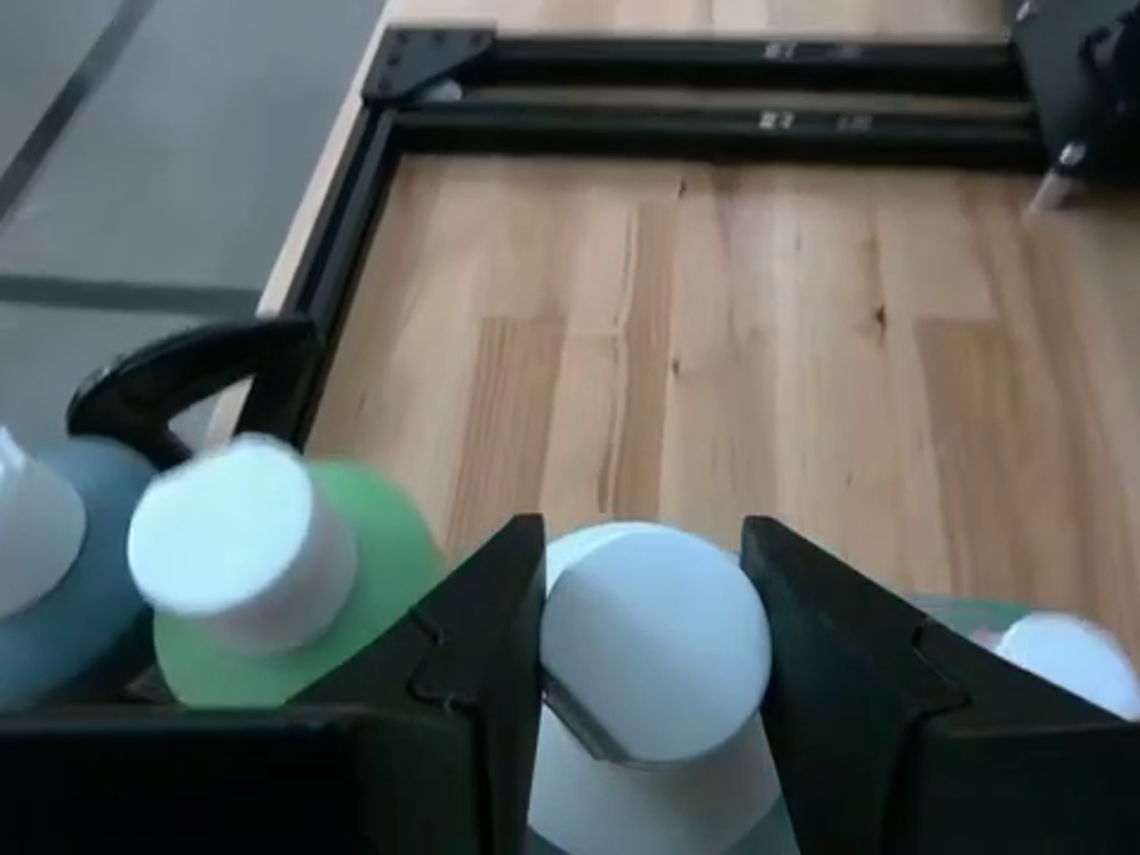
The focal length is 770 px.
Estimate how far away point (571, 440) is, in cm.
30.9
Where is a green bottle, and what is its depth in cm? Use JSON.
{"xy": [281, 554], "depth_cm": 10.8}
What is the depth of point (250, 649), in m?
0.119
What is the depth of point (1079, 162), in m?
0.335
